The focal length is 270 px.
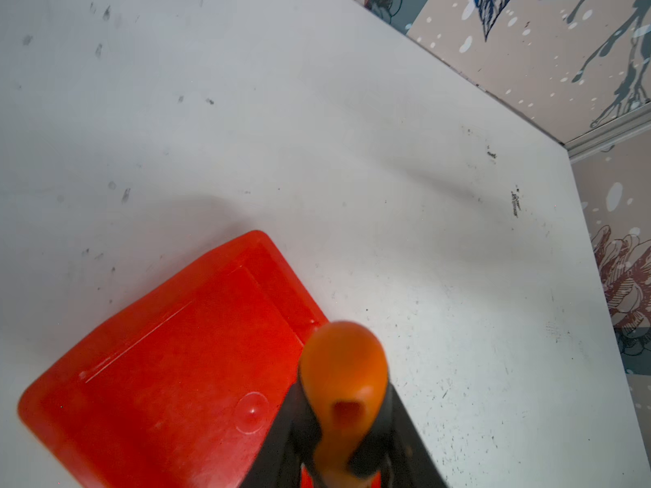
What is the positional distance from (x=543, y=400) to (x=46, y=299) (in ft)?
1.78

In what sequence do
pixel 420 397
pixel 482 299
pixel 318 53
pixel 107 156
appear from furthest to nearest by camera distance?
pixel 482 299 → pixel 318 53 → pixel 420 397 → pixel 107 156

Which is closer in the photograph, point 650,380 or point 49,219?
point 49,219

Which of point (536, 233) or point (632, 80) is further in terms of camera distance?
point (632, 80)

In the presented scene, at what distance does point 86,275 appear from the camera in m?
0.19

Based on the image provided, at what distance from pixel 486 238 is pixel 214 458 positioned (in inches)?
16.08

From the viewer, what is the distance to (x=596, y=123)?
2.045 feet

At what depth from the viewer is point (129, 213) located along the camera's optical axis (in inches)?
8.24

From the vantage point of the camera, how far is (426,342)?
304mm

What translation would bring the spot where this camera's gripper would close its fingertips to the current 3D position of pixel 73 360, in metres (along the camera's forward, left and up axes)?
(0.037, 0.118, -0.001)

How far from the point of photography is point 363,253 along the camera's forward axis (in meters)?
0.29

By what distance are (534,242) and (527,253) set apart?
3.8 cm

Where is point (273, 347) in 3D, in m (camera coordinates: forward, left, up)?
(0.226, 0.041, -0.078)

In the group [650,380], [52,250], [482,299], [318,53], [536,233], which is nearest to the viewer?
[52,250]

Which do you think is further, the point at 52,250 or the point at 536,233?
the point at 536,233

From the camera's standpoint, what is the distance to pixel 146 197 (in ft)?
0.71

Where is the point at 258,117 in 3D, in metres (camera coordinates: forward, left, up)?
(0.278, 0.067, 0.119)

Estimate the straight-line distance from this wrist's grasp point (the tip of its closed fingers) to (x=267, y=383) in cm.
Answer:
14.2

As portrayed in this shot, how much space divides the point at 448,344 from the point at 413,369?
0.203 feet

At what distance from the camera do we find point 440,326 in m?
0.32

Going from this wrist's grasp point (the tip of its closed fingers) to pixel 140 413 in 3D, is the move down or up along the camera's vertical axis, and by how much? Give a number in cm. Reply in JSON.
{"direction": "down", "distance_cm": 5.1}

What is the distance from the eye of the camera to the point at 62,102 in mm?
208

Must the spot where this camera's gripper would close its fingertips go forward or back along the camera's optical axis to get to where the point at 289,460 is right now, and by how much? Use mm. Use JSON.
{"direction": "back", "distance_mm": 33}

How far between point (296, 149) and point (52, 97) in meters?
0.18

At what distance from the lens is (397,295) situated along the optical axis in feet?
0.99

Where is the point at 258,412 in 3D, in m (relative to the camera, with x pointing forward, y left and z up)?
(0.211, 0.049, -0.118)

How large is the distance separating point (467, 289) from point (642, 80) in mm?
611
